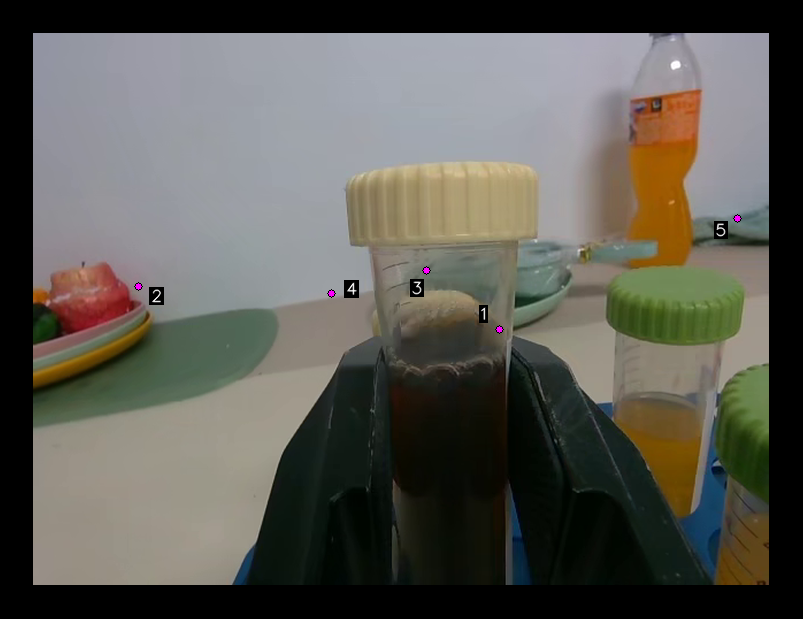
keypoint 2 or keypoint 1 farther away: keypoint 2
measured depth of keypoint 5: 53.6 centimeters
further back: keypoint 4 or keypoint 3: keypoint 4
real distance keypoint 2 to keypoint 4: 22.7 centimeters
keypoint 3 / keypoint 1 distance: 1.6 centimeters
